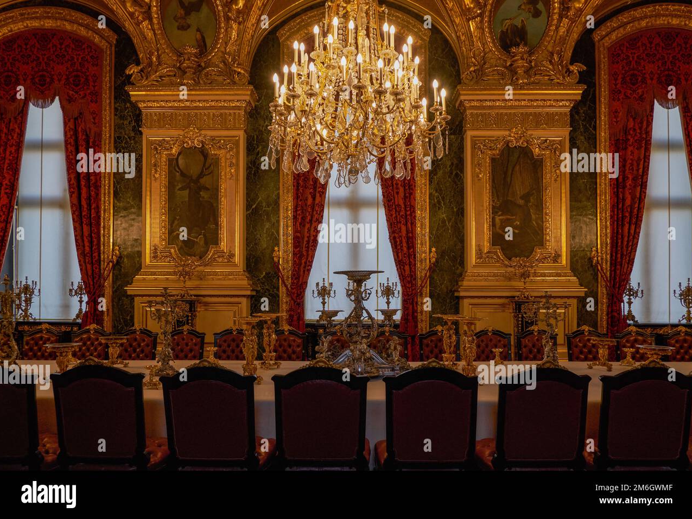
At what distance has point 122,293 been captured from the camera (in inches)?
306

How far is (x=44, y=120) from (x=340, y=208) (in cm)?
422

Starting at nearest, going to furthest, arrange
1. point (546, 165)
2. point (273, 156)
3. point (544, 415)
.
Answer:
point (544, 415), point (273, 156), point (546, 165)

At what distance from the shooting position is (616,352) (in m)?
7.21

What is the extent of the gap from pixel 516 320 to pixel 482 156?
2.11 meters

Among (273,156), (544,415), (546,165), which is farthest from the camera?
(546,165)

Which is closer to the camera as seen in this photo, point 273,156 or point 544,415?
point 544,415

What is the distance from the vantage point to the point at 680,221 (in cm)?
788

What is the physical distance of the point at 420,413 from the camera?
119 inches

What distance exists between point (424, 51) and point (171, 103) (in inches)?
135

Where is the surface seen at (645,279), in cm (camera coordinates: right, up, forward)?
(402, -27, 783)

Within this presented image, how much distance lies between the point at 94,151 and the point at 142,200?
1.03 meters

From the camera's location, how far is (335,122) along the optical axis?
16.7 feet

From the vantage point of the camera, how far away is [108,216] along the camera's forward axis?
25.6 feet

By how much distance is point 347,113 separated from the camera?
4871mm

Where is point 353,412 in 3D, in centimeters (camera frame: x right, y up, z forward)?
(4, -79, 303)

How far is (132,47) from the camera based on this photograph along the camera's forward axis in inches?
310

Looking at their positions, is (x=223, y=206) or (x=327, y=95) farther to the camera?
(x=223, y=206)

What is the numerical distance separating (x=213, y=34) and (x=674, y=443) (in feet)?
22.2

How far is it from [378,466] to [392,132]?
9.36 feet

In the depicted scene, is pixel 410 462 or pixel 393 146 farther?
pixel 393 146

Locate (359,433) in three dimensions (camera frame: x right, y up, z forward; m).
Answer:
(0.07, -0.91, 3.04)

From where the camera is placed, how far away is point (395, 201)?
303 inches
